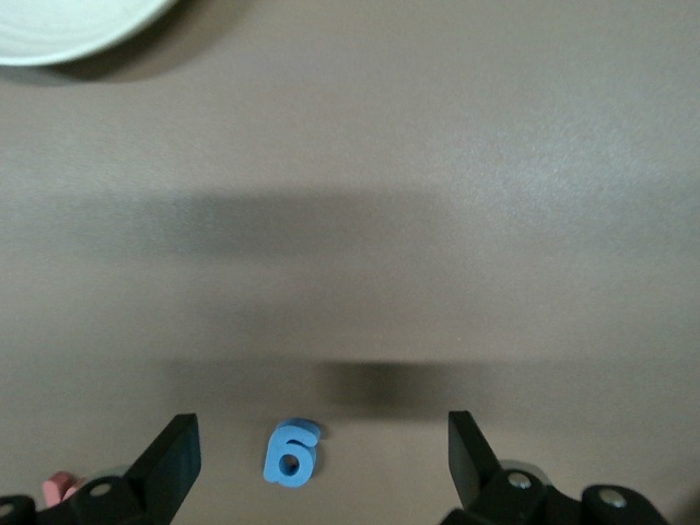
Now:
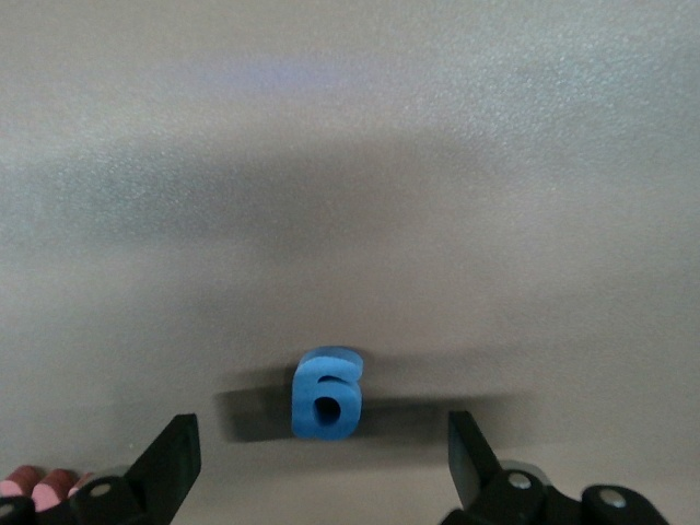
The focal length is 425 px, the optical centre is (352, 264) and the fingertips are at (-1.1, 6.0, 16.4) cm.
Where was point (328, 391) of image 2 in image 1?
[292, 450]
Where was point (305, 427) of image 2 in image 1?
[273, 473]
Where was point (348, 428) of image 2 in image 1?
[303, 478]
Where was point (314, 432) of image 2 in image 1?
[279, 478]
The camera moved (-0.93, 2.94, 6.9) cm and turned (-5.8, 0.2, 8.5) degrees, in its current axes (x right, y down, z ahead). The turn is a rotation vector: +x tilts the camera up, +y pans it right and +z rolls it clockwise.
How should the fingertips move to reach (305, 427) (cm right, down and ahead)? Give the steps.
Match in image 1: (273, 473)
Lens distortion: small
With the camera's turn undone = (273, 473) rotated by (5.8, -0.2, -8.5) degrees = (302, 431)
Parallax in y = 431 - 427 = 4 px, too small to triangulate
Depth ~ 14.5 cm
Right of the camera = (x - centre x) * depth / focal length = (305 - 352) * 14.5 / 425 = -1.6 cm
Down from the camera = (y - centre y) * depth / focal length = (427 - 264) * 14.5 / 425 = 5.6 cm
From the fingertips = (right, down, depth) - fingertips = (-1.6, 5.6, 14.5) - (-1.1, 6.0, 16.4) = (-0.5, -0.4, -1.9) cm
If I closed now, would that point be between the fingertips? yes
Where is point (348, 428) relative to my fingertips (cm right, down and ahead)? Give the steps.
Match in image 1: (303, 478)
Lens distortion: small
With the camera's turn undone = (303, 478) rotated by (5.8, -0.2, -8.5) degrees = (331, 431)
Parallax in x = 331 - 348 = -17 px
Pixels from centre = 331 - 352 = -21 px
Depth = (focal length * move right - pixels from centre * move ahead) / parallax = (425 * (-0.93) - (-21) * 6.9) / (-17) = (-395.25 - (-144.9)) / (-17) = -250.35 / (-17) = 14.7 cm
Right of the camera = (x - centre x) * depth / focal length = (348 - 352) * 14.7 / 425 = -0.1 cm
Down from the camera = (y - centre y) * depth / focal length = (428 - 264) * 14.7 / 425 = 5.7 cm
From the fingertips = (right, down, depth) - fingertips = (-0.1, 5.7, 14.7) - (-1.1, 6.0, 16.4) = (1.0, -0.3, -1.7) cm
If I closed now, would that point be between the fingertips? yes
